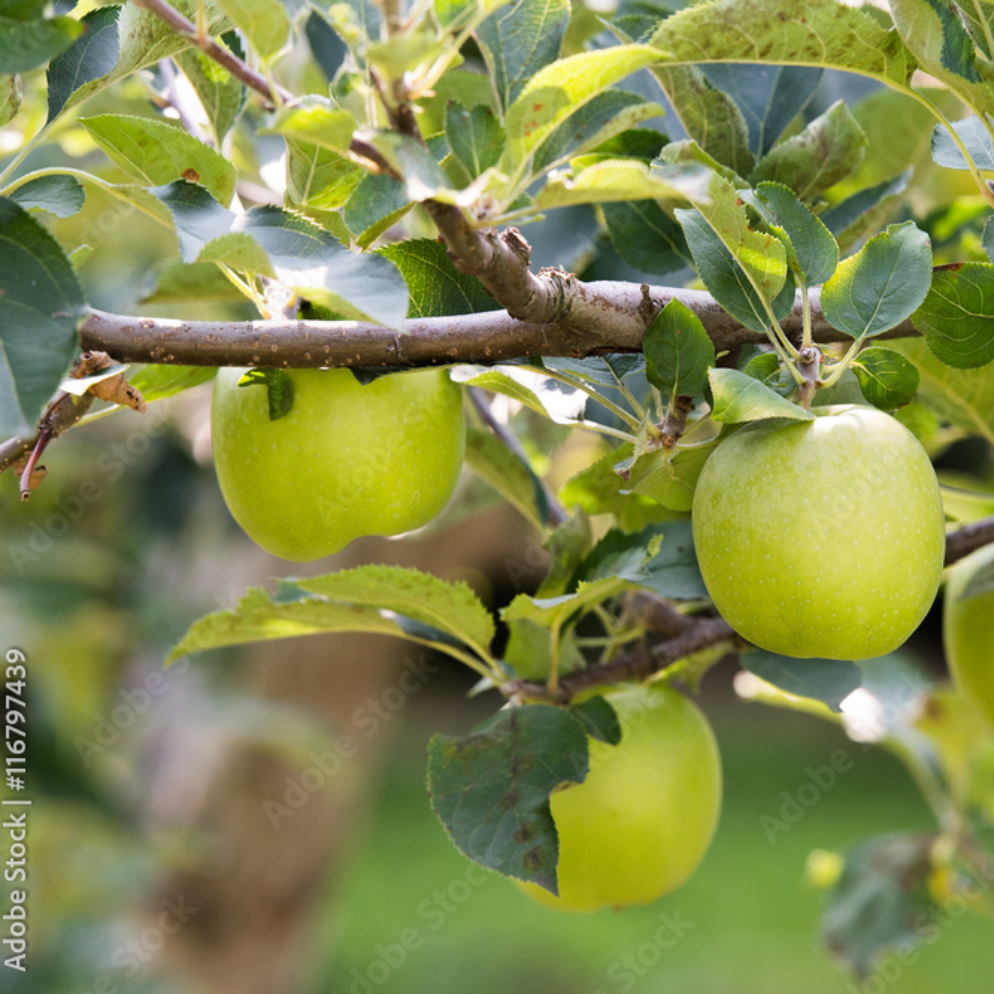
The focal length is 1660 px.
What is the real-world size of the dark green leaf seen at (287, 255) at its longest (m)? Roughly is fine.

0.08 metres

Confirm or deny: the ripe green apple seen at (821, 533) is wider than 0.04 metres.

yes

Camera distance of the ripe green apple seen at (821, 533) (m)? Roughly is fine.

0.51 metres

